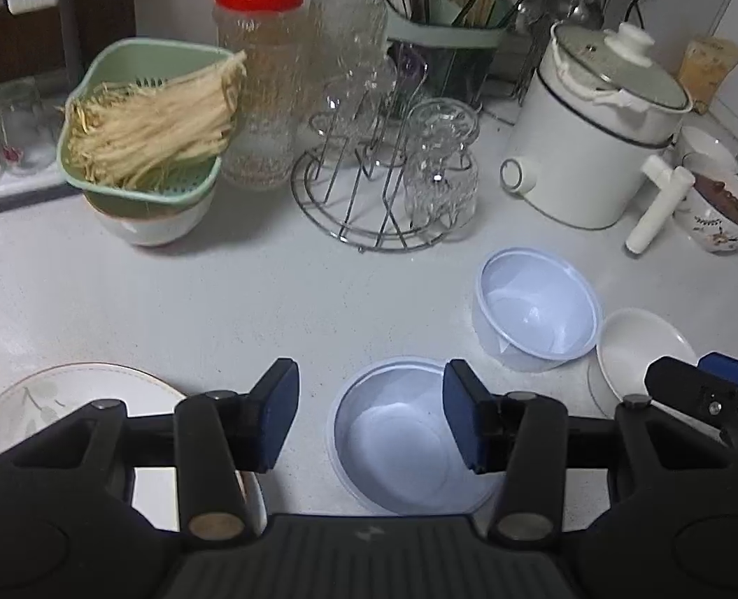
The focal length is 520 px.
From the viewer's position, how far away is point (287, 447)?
34.8 centimetres

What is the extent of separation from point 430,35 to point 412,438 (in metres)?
0.406

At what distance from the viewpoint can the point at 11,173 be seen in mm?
415

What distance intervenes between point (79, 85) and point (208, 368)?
250mm

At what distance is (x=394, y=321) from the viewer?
43.1 centimetres

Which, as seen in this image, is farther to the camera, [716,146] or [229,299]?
[716,146]

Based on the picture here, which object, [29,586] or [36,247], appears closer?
[29,586]

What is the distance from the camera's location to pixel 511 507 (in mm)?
68

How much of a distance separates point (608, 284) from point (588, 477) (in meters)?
0.225

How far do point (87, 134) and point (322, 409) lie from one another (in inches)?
10.81

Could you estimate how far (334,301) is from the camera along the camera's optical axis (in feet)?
1.415

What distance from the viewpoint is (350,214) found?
0.479 metres

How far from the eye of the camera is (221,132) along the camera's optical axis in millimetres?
339

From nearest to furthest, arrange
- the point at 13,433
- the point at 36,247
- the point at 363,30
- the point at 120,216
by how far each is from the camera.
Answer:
the point at 13,433
the point at 120,216
the point at 36,247
the point at 363,30

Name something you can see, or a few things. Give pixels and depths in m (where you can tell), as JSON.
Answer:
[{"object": "white electric pot", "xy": [597, 140], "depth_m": 0.460}, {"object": "chopstick holder", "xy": [443, 42], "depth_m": 0.521}, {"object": "red-lidded jar", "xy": [258, 77], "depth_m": 0.393}, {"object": "flower-printed plate", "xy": [45, 405], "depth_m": 0.286}, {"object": "wire glass rack", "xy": [373, 189]}, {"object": "clear plastic bowl", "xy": [408, 440]}]

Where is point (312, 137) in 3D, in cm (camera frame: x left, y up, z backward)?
(5.5, 15.6, -48.9)

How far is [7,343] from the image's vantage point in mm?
338

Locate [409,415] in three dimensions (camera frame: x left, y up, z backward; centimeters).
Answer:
(-3.0, -8.6, -38.3)
